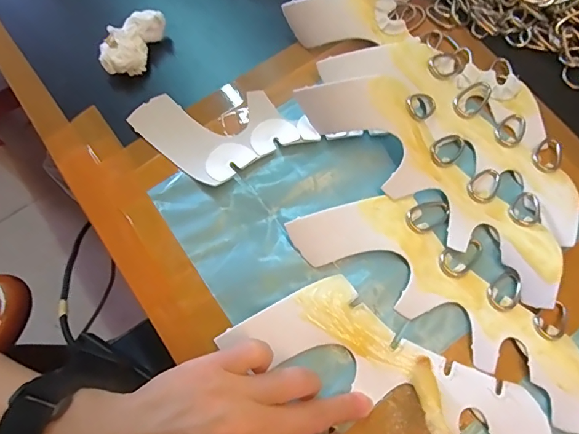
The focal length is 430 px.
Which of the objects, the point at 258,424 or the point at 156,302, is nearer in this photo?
the point at 258,424

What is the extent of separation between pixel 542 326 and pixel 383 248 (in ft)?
0.373

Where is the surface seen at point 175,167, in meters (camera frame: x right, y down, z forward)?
(-0.086, -0.038, 0.326)

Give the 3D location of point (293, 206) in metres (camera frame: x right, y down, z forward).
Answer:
(0.003, -0.007, 0.315)

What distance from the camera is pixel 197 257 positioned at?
30.5cm

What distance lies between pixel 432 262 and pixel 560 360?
3.80 inches

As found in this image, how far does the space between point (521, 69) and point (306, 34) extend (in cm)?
17.5

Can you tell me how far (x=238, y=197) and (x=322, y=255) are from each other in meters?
0.075

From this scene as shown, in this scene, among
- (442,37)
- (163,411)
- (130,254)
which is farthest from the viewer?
(442,37)

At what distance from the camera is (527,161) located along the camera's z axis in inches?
12.40

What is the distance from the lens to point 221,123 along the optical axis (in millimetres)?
336

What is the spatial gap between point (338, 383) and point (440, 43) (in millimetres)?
274

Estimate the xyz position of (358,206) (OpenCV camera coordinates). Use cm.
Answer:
(4.8, -0.8, 30.3)

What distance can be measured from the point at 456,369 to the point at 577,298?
9.9 centimetres

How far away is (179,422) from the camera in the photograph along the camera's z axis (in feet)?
0.714

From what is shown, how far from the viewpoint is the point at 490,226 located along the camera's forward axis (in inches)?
11.74

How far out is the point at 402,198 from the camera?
30.9 cm

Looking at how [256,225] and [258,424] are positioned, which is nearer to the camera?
[258,424]

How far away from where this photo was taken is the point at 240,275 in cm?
29.6

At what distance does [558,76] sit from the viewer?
1.127 feet

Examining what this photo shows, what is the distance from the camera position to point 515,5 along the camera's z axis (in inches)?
13.75

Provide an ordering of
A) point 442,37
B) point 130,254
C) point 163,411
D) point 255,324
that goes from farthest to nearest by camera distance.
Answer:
point 442,37 > point 130,254 > point 255,324 > point 163,411

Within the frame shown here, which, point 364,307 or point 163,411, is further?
point 364,307
